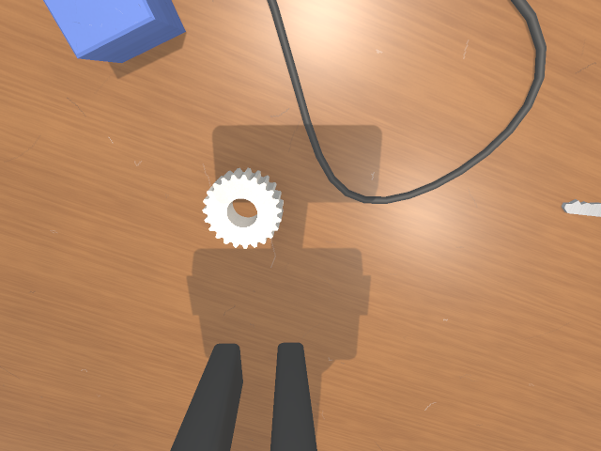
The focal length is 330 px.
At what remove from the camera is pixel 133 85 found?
0.513ft

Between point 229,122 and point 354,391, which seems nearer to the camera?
point 229,122

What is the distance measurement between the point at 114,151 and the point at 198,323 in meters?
0.11

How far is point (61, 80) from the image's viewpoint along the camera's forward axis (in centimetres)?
15.6

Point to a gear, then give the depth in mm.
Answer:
(236,222), 172 mm

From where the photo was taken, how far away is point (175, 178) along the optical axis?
0.571 feet

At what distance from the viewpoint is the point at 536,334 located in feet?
0.68

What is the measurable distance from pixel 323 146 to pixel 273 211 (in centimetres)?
4.1

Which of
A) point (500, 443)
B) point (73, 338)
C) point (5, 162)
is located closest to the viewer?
point (5, 162)

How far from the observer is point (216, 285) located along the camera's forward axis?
200 millimetres

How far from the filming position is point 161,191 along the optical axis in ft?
0.58

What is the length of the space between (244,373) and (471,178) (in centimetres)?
18.8

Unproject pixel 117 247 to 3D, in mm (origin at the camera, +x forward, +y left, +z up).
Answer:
(191, 106, -13)

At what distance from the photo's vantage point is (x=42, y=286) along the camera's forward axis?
20.3cm

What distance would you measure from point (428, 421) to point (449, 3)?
261mm

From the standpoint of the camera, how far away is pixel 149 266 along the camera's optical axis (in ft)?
0.64

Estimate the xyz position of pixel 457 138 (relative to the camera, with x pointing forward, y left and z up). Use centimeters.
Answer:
(16.2, -7.7, 4.3)

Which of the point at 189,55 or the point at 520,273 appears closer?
the point at 189,55
